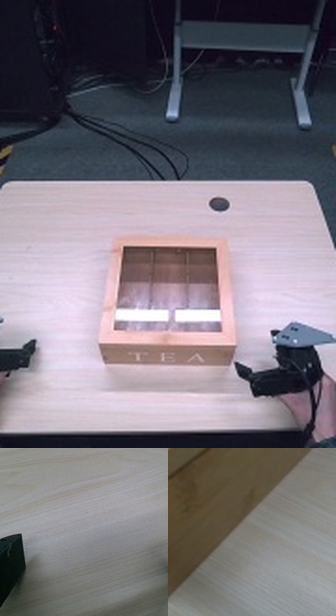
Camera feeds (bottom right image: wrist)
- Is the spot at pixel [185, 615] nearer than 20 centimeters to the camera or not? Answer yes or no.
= Yes
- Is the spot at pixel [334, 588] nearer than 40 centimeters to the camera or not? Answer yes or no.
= Yes
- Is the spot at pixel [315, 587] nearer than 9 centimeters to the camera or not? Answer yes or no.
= No
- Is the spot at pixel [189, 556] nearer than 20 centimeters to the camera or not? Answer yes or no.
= Yes
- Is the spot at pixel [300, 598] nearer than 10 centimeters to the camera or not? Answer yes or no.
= No
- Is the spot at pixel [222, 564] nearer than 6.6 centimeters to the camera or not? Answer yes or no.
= No
